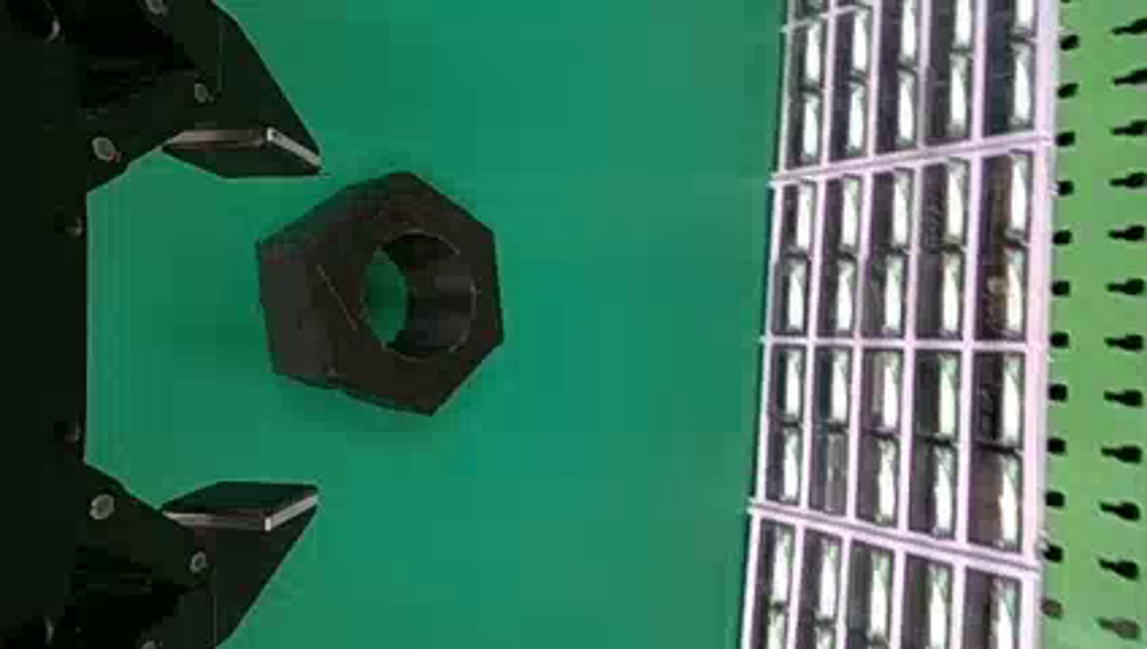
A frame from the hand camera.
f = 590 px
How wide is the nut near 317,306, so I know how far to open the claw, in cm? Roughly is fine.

Approx. 9cm

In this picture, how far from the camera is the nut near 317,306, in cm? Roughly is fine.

Approx. 20cm

